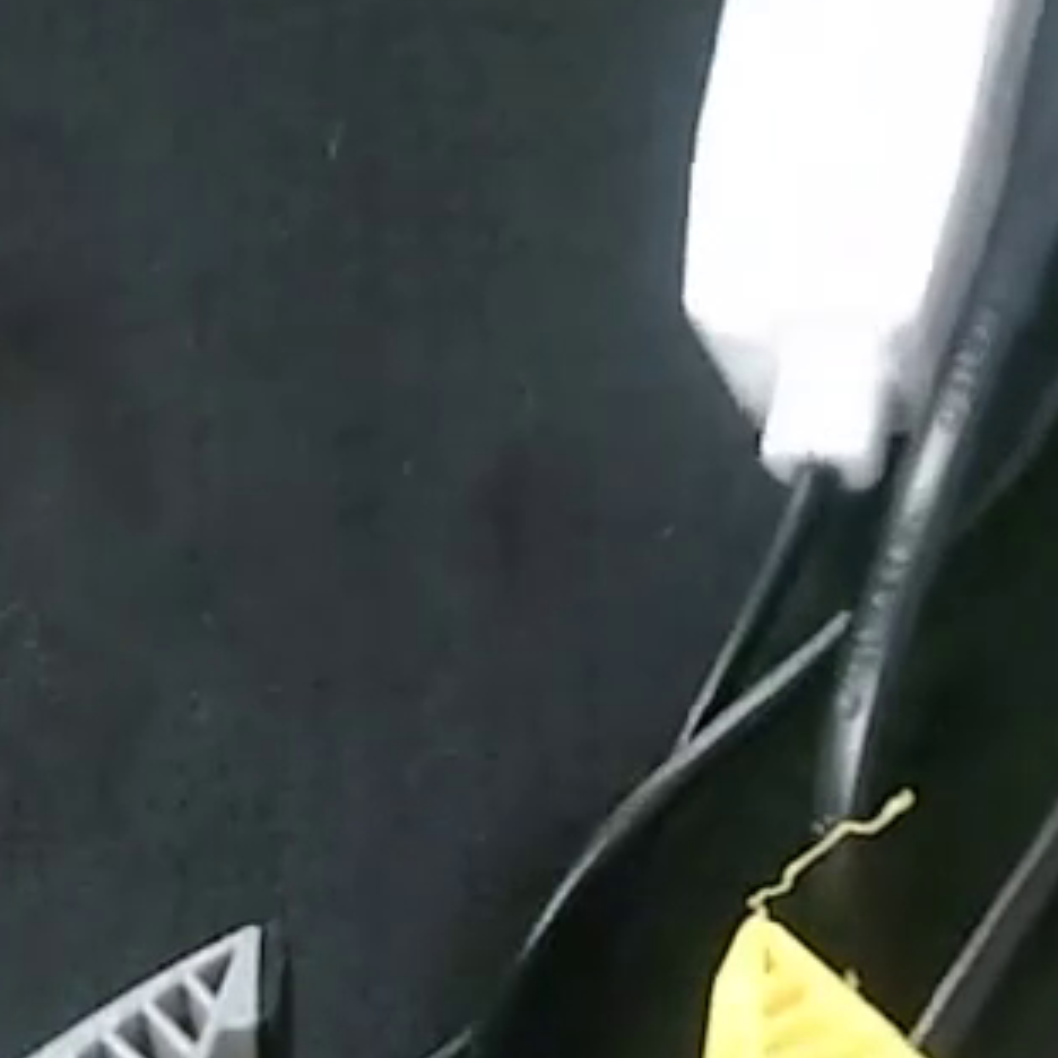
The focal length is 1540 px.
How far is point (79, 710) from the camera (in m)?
0.161
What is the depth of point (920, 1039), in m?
0.134
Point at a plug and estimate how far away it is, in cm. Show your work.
Pixel: (869, 62)
Endpoints: (693, 167), (989, 227)
Size in the image = sqrt((989 - 693)^2 + (227 - 167)^2) = 302 px
True size: about 2.3 cm
Depth = focal length * true size / size in the image = 1540 * 2.3 / 302 = 11.7 cm
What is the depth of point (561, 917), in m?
0.139
